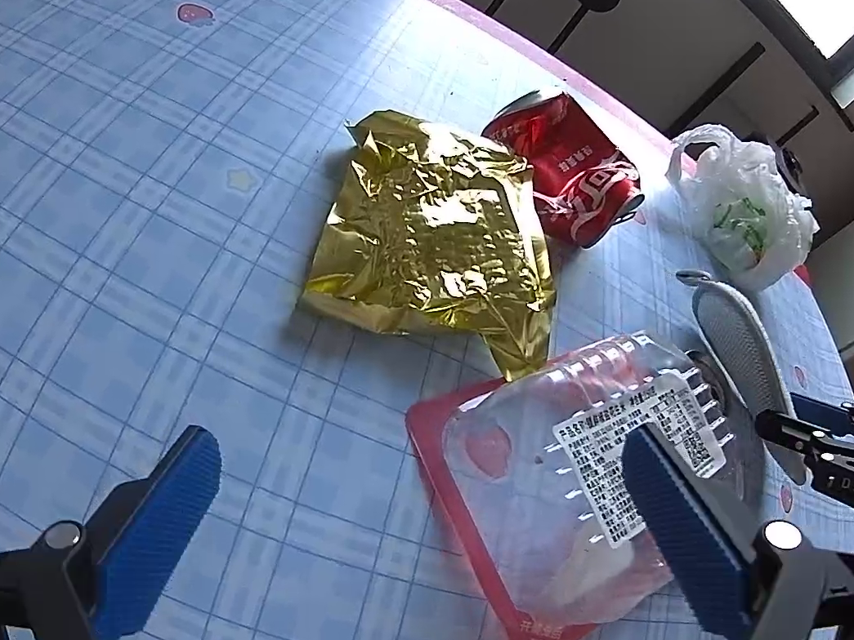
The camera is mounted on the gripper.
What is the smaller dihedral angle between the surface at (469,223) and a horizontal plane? About 6 deg
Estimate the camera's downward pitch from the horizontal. About 51 deg
